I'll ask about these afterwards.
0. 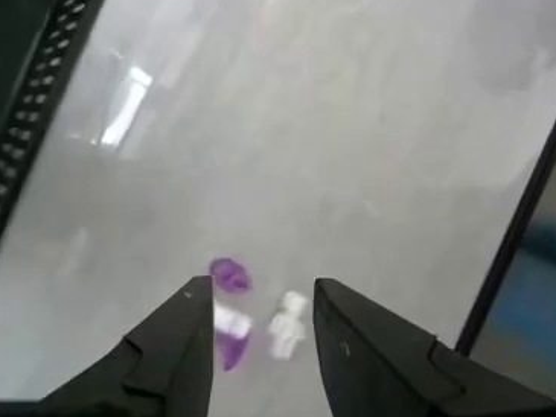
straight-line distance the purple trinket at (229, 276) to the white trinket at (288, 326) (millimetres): 46
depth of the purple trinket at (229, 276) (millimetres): 250
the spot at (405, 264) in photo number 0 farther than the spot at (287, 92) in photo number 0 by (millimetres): 52
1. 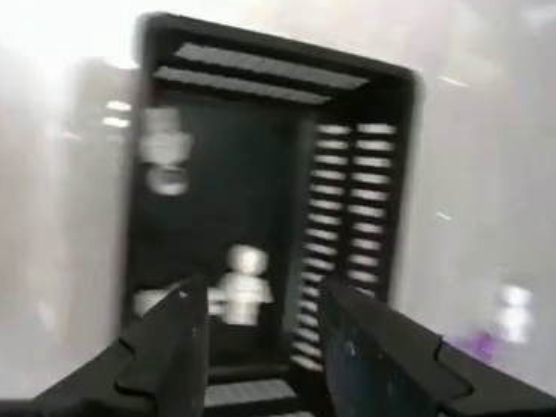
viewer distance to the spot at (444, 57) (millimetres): 280
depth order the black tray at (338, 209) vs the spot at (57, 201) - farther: black tray at (338, 209)
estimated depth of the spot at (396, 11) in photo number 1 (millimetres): 261
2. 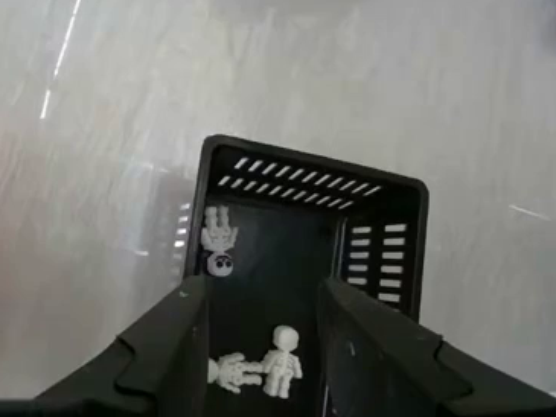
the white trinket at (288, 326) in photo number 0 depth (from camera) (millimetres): 268
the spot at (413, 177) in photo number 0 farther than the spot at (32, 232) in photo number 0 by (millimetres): 92
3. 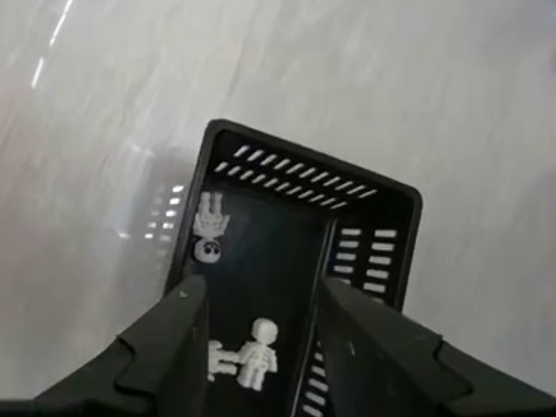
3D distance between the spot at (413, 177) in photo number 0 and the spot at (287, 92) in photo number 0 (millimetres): 95
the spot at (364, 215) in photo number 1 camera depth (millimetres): 214
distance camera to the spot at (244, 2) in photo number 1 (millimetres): 219
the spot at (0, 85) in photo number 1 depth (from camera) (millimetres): 174
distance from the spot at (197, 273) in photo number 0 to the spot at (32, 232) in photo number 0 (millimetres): 80
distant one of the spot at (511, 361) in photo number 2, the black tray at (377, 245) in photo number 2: spot at (511, 361) in photo number 2
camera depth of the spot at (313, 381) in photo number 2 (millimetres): 265
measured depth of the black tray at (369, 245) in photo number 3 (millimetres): 259
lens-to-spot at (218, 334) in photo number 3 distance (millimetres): 250
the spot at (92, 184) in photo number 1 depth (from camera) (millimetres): 194
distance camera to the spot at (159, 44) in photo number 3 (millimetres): 249
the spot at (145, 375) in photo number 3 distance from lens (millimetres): 62
